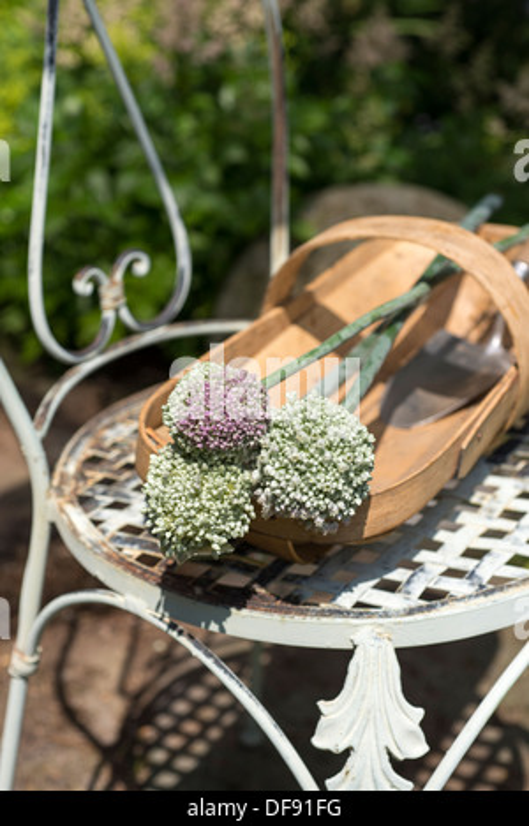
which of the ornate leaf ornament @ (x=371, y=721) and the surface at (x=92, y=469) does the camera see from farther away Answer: Farther: the surface at (x=92, y=469)
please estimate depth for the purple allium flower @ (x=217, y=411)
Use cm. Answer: About 98.7 cm from the camera.
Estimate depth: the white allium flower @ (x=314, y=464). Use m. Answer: 0.986 m.
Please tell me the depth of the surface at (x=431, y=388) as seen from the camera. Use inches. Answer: It's about 50.9 in away.
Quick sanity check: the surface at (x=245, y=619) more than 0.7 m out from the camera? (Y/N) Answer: Y
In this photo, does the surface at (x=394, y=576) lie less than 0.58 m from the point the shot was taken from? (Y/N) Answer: N
